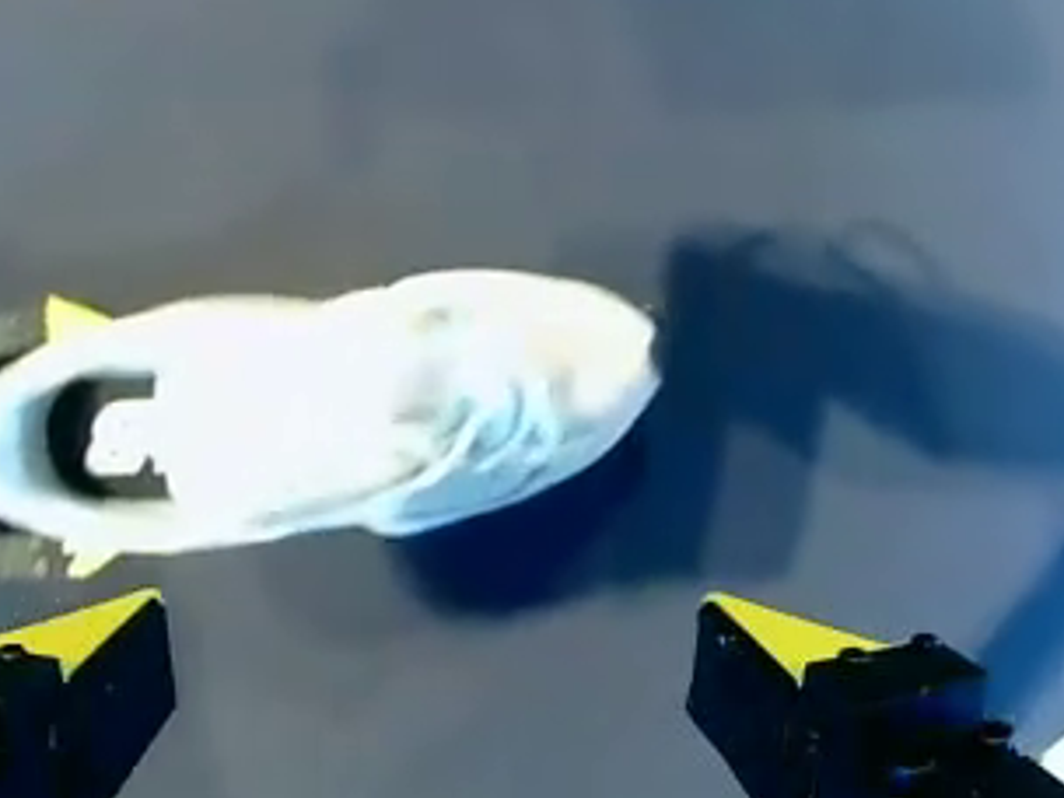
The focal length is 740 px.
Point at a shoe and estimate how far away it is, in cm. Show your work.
Location: (421, 404)
Edges: (294, 302), (319, 528)
Span in the image = √((319 - 294)² + (528 - 302)²) = 227 px
Actual span ≈ 8.2 cm
Depth = focal length · actual span / span in the image = 740 · 8.2 / 227 = 26.7 cm
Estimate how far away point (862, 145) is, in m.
0.37
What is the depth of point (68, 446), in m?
0.29
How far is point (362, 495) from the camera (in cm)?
25.8
